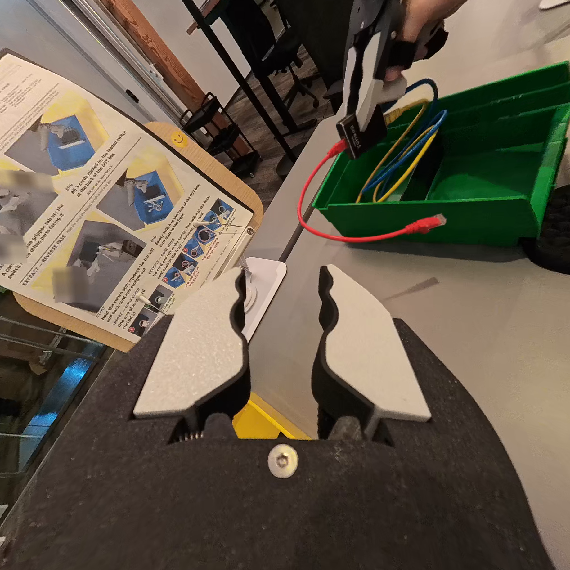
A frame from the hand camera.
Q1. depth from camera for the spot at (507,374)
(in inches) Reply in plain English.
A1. The distance between the lens and the spot at (507,374) is 10.6 inches.

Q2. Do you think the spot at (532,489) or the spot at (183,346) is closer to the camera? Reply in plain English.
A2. Out of the spot at (532,489) and the spot at (183,346), closest to the camera is the spot at (183,346).

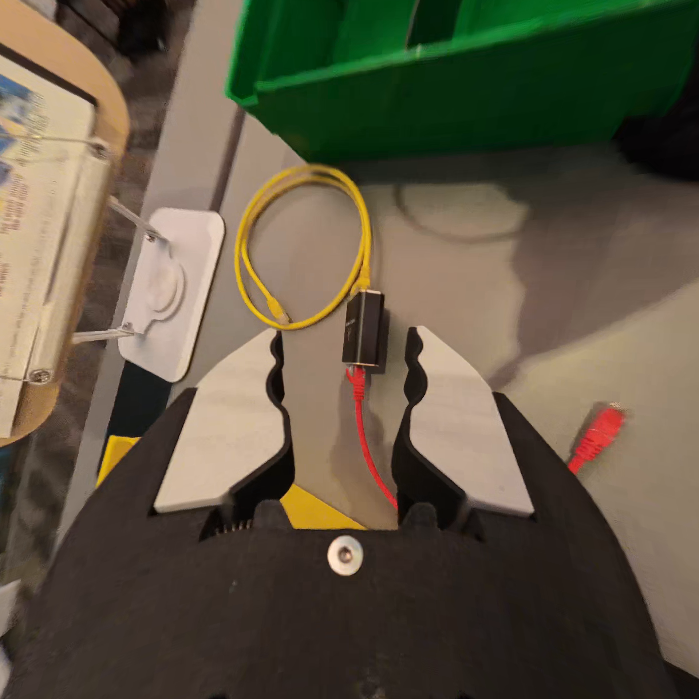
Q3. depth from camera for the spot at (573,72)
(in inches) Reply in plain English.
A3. The distance between the lens and the spot at (573,72) is 6.3 inches.

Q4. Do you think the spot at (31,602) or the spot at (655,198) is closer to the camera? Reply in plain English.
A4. Out of the spot at (31,602) and the spot at (655,198), closest to the camera is the spot at (655,198).

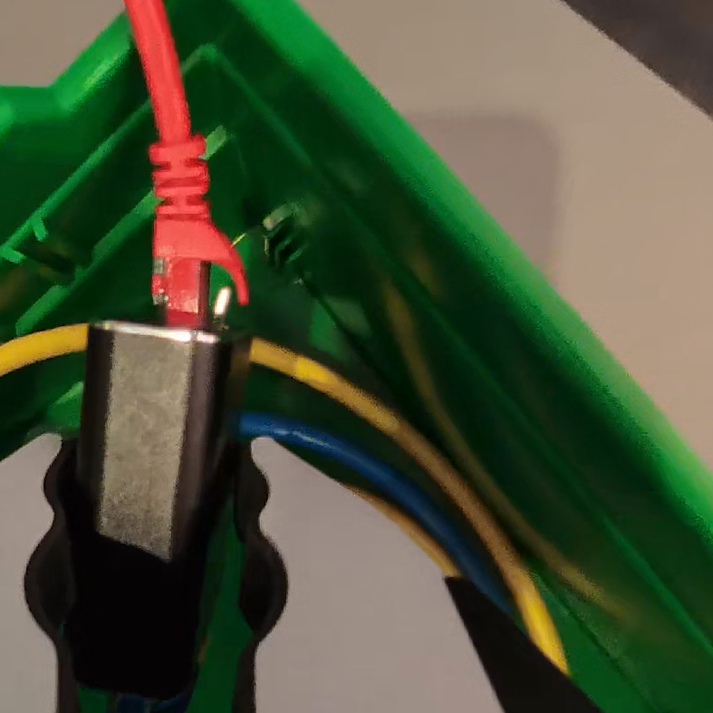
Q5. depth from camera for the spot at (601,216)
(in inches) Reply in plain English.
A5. The distance between the lens and the spot at (601,216) is 8.2 inches.

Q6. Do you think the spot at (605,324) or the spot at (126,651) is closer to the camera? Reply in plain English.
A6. Out of the spot at (605,324) and the spot at (126,651), closest to the camera is the spot at (126,651).

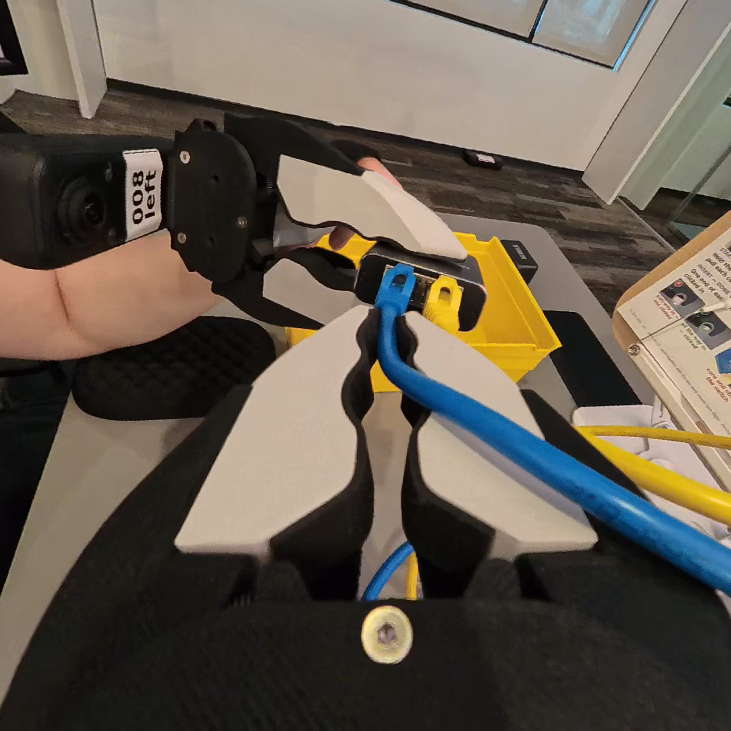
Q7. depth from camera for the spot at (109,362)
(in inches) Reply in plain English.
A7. The distance between the lens and the spot at (109,362) is 17.1 inches.

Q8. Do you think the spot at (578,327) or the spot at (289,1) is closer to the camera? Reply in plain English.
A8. Out of the spot at (578,327) and the spot at (289,1), closest to the camera is the spot at (578,327).

